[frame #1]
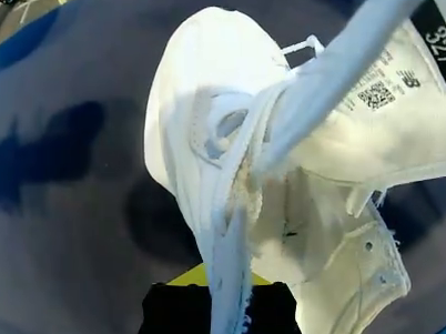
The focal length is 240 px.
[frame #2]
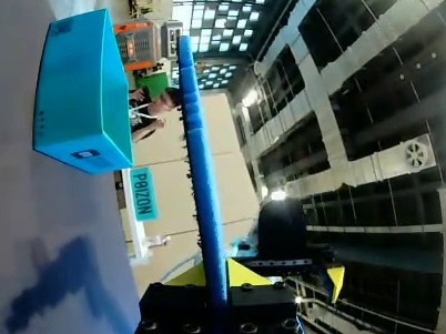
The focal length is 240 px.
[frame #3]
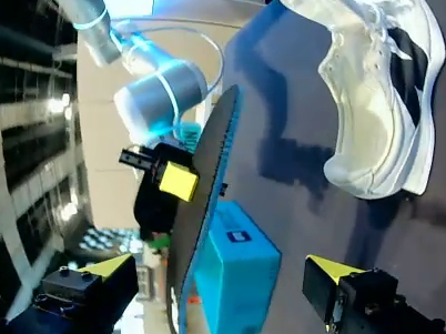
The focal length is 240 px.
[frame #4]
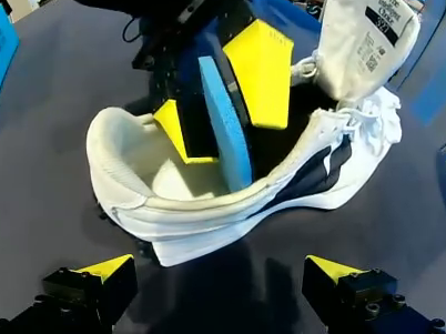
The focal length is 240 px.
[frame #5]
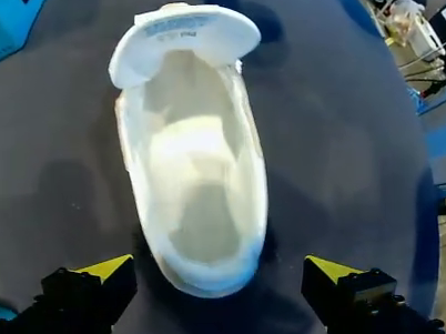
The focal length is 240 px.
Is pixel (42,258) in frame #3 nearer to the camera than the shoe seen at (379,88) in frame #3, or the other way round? The shoe seen at (379,88) in frame #3 is the nearer one.
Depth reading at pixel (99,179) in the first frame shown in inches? It's about 8.6 inches away.
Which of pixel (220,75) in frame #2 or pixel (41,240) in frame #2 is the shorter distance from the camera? Pixel (41,240) in frame #2, by the look of it.
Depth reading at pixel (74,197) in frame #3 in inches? Close to 241.6 inches.
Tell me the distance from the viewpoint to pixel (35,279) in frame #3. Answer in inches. Depth: 172.1 inches.
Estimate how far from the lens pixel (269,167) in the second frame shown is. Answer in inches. About 321.5 inches.
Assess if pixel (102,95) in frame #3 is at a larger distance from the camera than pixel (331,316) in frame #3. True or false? true
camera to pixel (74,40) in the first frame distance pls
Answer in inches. Approximately 8.7 inches.
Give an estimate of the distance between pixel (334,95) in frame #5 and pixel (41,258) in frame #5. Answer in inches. My estimate is 16.3 inches.
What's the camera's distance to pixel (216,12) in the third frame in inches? It's 74.1 inches away.
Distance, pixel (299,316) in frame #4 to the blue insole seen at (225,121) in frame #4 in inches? About 6.5 inches, straight-line.
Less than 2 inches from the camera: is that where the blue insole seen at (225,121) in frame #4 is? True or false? false
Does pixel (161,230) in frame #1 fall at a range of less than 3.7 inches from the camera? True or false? false
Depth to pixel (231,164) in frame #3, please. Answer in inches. About 34.9 inches.
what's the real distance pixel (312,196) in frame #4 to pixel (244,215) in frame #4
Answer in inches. Roughly 3.1 inches in a straight line.
